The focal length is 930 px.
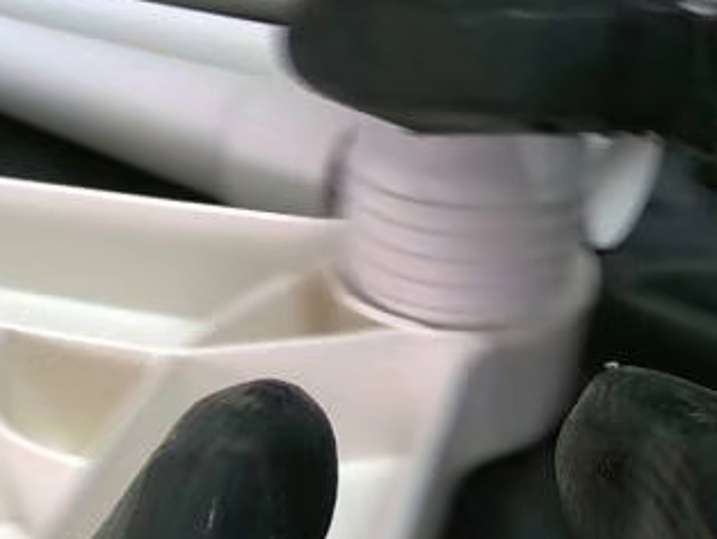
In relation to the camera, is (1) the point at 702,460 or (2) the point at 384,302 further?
(2) the point at 384,302

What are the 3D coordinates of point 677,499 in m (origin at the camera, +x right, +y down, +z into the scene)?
(0.025, 0.018, 0.072)

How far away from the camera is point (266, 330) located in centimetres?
19.1

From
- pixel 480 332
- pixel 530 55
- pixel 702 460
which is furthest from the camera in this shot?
pixel 480 332

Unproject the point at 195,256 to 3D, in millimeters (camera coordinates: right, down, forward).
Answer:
(-36, -2, 206)

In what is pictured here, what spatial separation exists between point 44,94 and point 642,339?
7.67 inches

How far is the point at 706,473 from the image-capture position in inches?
2.78

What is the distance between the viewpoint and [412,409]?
0.164 metres

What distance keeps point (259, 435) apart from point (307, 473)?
14 mm

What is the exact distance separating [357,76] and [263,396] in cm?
6.8

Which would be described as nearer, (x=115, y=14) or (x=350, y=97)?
(x=350, y=97)

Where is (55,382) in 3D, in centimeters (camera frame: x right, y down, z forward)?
(-5.8, 2.2, 17.5)

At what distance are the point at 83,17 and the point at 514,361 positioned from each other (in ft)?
0.797

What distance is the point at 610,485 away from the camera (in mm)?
87

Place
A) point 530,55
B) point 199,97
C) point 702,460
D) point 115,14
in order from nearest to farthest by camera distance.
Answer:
point 702,460 < point 530,55 < point 199,97 < point 115,14

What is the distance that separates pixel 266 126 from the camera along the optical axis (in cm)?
24.0

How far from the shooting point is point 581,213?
0.184 m

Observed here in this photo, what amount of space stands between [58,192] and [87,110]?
0.233 feet

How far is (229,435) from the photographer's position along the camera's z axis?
81 mm

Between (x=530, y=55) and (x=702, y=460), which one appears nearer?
(x=702, y=460)

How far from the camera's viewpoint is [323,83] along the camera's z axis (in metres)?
0.156

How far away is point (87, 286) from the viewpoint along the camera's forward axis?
21.6cm

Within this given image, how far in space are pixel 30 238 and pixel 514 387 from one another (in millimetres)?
120
